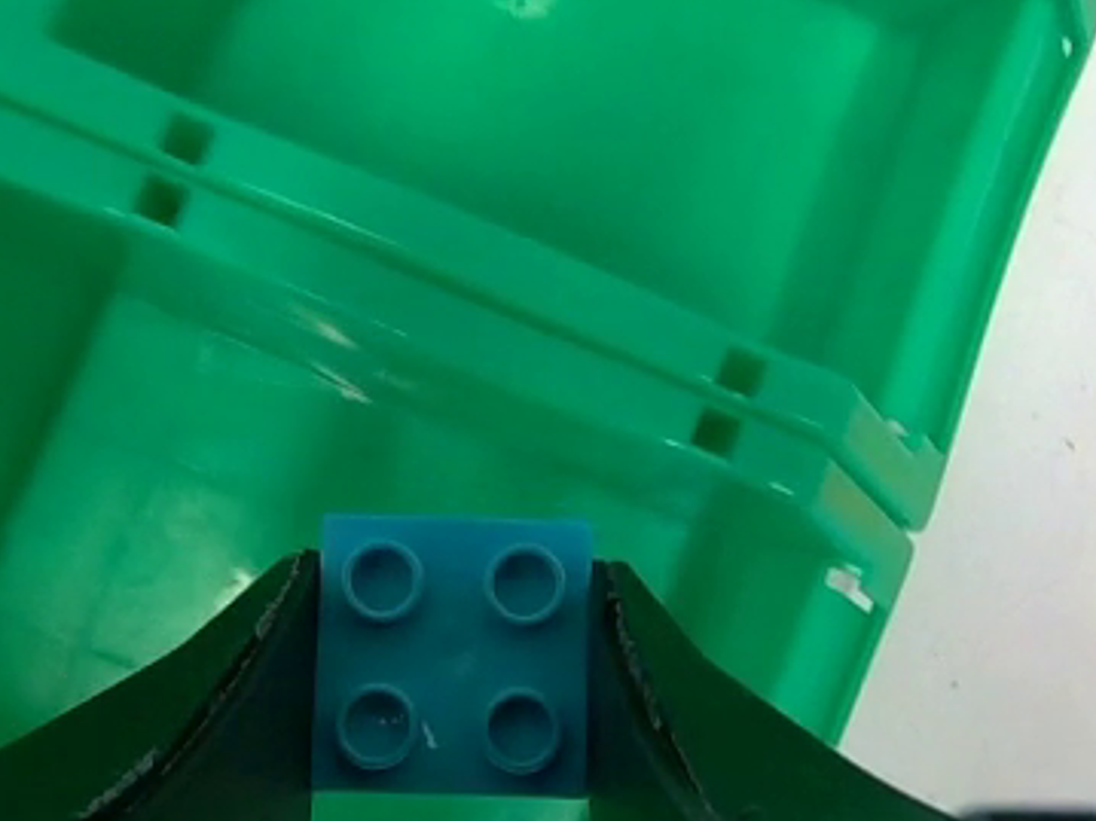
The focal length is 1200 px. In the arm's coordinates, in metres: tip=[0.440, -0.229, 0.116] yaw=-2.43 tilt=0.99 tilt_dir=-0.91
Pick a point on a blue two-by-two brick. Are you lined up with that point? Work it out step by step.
Blue two-by-two brick: at (459, 654)
Going straight down, the gripper lands at: (455, 582)
Gap right in the image ≈ 0.000 m
Gap up in the image ≈ -0.008 m
Image right, in the arm's axes = (cos(yaw), sin(yaw)) = (cos(-2.43), sin(-2.43)) = (-0.757, -0.653)
Image up, in the arm's axes = (-sin(yaw), cos(yaw)) = (0.653, -0.757)
Move = gap right * image right + gap up * image up = 0.000 * (-0.757, -0.653) + (-0.008) * (0.653, -0.757) = (-0.005, 0.006) m
Target = tip + move = (0.440, -0.229) + (-0.005, 0.006) = (0.435, -0.223) m
Distance to move = sqrt((-0.005)^2 + 0.006^2) = 0.008 m
Lined up (within 0.02 m)? 0.008 < 0.02, so yes
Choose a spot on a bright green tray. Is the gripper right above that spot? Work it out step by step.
Bright green tray: at (447, 285)
Going straight down, the gripper lands at: (455, 582)
Gap right in the image ≈ -0.002 m
Gap up in the image ≈ 0.044 m
Image right, in the arm's axes = (cos(yaw), sin(yaw)) = (cos(-2.43), sin(-2.43)) = (-0.757, -0.653)
Image up, in the arm's axes = (-sin(yaw), cos(yaw)) = (0.653, -0.757)
Move = gap right * image right + gap up * image up = -0.002 * (-0.757, -0.653) + 0.044 * (0.653, -0.757) = (0.030, -0.032) m
Target = tip + move = (0.440, -0.229) + (0.030, -0.032) = (0.470, -0.261) m
Distance to move = sqrt(0.030^2 + (-0.032)^2) = 0.044 m
Lined up (within 0.02 m)? 0.044 >= 0.02, so no
